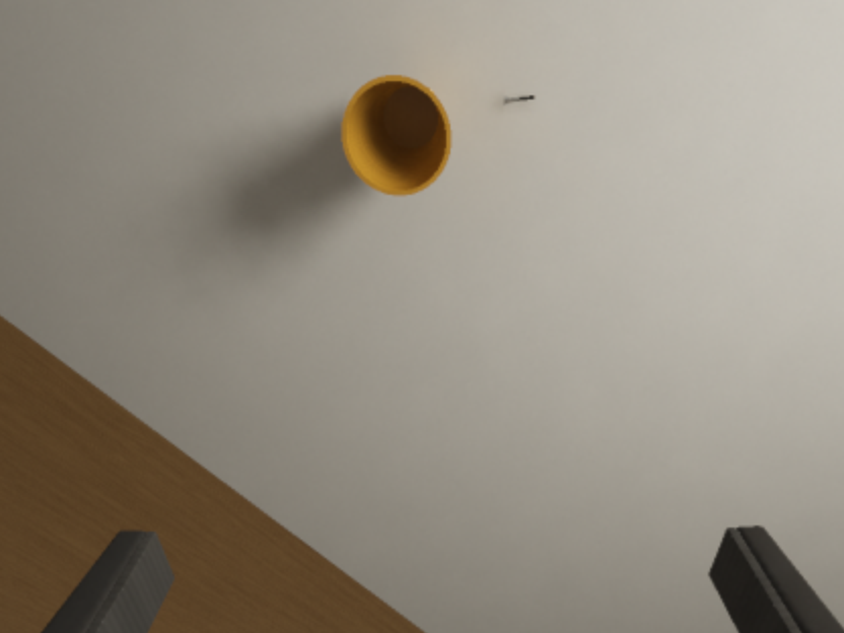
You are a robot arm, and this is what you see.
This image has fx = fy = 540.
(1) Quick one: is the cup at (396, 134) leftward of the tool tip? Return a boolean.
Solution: True
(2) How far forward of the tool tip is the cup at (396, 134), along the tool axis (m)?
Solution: Around 0.378 metres
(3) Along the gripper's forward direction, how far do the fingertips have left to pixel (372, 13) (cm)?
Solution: Around 38.1 centimetres
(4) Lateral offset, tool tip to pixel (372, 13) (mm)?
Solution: Left 46 millimetres
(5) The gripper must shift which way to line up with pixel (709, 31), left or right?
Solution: Right
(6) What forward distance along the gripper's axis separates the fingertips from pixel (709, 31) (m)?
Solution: Around 0.368 metres
